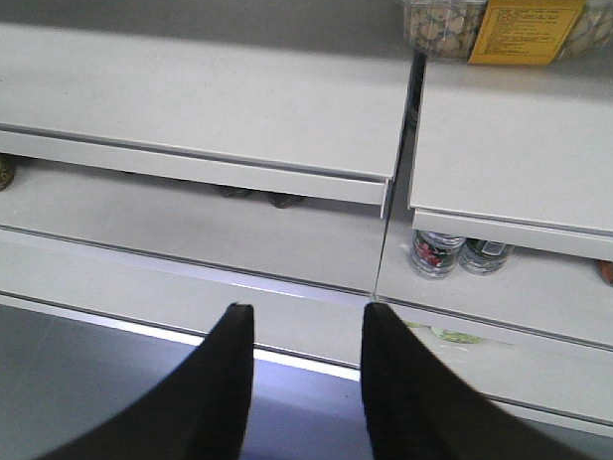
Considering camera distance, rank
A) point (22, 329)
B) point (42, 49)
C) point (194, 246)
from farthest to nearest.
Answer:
point (22, 329)
point (194, 246)
point (42, 49)

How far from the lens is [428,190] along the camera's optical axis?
41.5 centimetres

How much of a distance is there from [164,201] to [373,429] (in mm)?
724

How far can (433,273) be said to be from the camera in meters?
0.656

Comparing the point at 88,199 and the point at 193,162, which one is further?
the point at 88,199

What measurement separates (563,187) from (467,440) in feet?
1.293

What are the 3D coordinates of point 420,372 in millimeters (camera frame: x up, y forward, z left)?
(-25, 88, -20)

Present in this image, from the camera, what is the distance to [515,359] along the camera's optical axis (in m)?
0.843

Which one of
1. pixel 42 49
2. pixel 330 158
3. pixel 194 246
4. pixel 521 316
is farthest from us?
pixel 194 246

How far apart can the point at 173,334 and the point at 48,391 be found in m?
0.376

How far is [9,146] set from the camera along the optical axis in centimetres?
51.5

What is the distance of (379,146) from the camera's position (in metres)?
0.441

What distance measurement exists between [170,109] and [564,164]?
36.2cm

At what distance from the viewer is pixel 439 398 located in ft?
0.258

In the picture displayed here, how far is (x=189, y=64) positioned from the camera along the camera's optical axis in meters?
0.508

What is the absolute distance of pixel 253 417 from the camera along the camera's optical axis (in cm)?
115.8

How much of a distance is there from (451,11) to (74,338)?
1205 millimetres

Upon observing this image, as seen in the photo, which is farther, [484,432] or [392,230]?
[392,230]

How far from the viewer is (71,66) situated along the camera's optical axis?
52.3 centimetres

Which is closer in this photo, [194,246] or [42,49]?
[42,49]

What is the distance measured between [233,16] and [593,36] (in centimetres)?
35.3

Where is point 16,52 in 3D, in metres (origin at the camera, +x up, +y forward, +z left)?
(0.196, 0.541, 0.318)

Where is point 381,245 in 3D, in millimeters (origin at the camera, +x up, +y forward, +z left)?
(-23, 718, -109)
